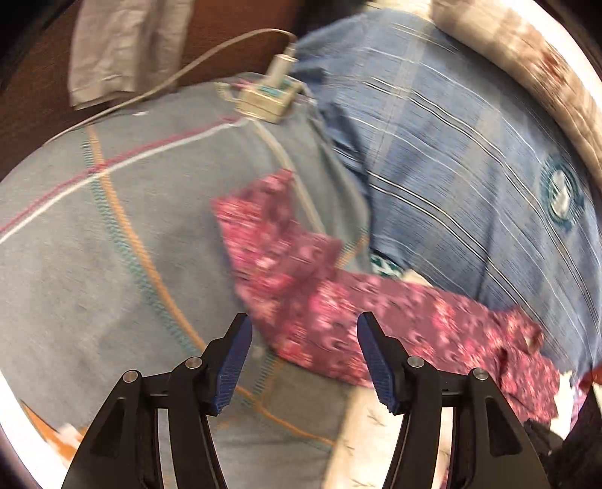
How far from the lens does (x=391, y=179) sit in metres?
0.280

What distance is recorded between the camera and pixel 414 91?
231mm

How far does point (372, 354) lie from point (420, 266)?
26.8 cm

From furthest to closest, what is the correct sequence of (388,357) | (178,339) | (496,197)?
1. (496,197)
2. (178,339)
3. (388,357)

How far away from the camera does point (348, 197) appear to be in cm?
28.5

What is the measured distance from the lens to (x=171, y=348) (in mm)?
128

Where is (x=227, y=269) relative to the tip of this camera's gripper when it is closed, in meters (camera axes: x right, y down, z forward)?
(-0.056, -0.022, 0.041)

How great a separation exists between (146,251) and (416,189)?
308 millimetres

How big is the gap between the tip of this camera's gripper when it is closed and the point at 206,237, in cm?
9.5

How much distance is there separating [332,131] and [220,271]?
0.791 ft

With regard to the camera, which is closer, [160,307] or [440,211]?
[160,307]

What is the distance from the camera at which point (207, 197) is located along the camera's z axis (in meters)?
0.180

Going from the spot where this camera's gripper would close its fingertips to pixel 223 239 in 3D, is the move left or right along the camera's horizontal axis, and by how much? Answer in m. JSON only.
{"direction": "left", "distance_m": 0.060}

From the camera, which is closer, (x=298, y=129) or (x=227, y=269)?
(x=227, y=269)

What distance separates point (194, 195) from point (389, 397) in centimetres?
18.8

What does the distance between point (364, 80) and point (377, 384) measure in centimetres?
34.5

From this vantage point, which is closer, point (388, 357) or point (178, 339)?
point (388, 357)

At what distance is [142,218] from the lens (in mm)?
146

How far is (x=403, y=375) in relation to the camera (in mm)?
65

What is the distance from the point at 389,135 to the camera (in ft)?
0.852

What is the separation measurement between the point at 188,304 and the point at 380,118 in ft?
0.987

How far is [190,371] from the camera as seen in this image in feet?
0.210

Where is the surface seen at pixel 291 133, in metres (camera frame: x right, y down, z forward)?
(-0.011, -0.148, 0.261)

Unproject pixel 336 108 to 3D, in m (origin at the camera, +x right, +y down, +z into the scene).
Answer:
(0.049, -0.197, 0.270)

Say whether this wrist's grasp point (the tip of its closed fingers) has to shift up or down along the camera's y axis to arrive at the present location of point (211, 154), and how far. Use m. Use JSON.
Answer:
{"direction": "up", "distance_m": 0.128}

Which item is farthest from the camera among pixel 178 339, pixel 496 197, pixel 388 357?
pixel 496 197

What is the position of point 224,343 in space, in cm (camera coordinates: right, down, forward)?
(-3.0, 3.5, 8.3)
